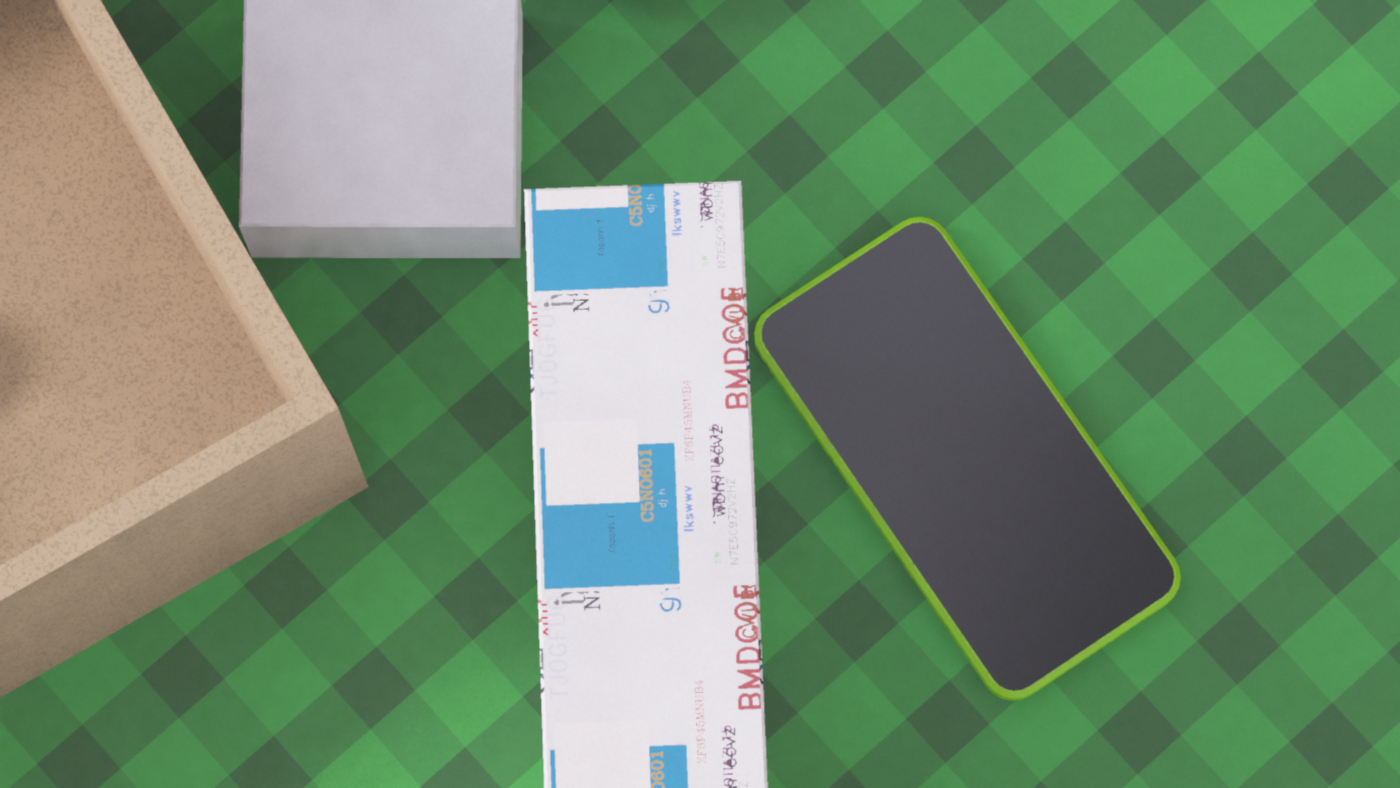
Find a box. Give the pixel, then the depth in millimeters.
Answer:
(381, 128), 1343 millimeters

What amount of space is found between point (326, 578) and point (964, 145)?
237 millimetres

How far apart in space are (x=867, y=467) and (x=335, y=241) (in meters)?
0.175

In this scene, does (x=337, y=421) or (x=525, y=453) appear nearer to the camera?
(x=337, y=421)

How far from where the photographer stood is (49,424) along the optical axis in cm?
136.4

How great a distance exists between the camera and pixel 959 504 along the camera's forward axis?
4.443ft

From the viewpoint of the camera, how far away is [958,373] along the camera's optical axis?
136.3cm

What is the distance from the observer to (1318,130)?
1.387 m

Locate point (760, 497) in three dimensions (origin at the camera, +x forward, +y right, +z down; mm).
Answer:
(1363, 18, 31)

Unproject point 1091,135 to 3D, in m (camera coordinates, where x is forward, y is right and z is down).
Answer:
(1.386, 0.121, -0.080)

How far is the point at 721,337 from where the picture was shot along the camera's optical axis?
117.0cm

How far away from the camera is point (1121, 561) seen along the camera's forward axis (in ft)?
4.432

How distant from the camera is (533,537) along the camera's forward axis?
1360 mm

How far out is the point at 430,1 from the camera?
1.351 metres

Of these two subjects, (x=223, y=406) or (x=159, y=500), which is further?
(x=223, y=406)

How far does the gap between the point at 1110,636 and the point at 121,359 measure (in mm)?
312

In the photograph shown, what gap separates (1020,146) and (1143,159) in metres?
0.038
